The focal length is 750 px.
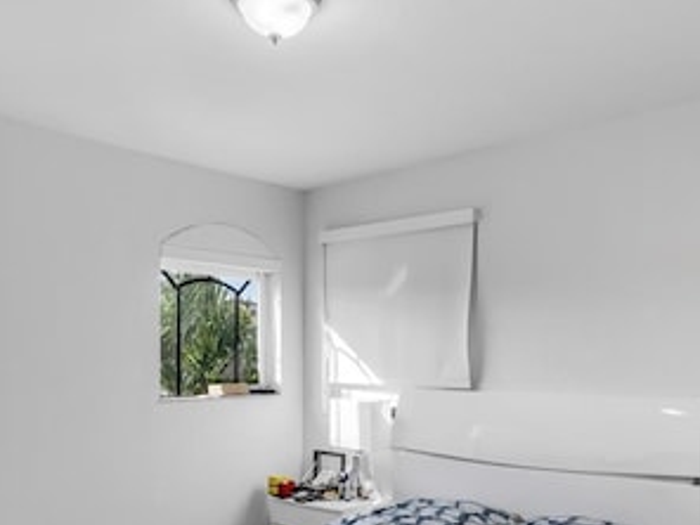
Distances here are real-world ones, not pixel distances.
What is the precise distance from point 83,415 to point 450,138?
2.39 m

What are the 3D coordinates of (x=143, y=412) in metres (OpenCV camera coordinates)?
(-1.15, 0.84, 4.12)

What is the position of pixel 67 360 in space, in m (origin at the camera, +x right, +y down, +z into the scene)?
(-1.44, 0.51, 3.84)

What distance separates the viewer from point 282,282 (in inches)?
195

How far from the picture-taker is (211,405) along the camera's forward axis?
447 cm

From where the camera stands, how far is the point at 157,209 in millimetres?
4318

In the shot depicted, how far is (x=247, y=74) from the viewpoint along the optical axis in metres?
3.15

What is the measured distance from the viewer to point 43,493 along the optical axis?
3676mm

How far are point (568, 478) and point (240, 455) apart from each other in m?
2.07

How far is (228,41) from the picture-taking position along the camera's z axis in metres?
2.84

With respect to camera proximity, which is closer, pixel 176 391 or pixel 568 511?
pixel 568 511

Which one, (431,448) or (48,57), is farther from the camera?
(431,448)

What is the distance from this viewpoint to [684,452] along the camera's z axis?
3113mm

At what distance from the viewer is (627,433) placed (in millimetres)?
3296

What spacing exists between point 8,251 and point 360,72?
192 cm

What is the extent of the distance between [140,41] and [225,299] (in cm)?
217

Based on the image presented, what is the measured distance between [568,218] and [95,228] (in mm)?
2455

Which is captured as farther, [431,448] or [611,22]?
[431,448]

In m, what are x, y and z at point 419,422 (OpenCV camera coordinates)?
(0.40, 0.91, 4.13)

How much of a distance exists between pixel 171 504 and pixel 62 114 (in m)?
2.15

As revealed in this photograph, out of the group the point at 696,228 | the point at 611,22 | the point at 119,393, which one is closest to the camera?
the point at 611,22

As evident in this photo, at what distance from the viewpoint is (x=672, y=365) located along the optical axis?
130 inches

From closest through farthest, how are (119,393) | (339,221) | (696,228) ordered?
(696,228), (119,393), (339,221)
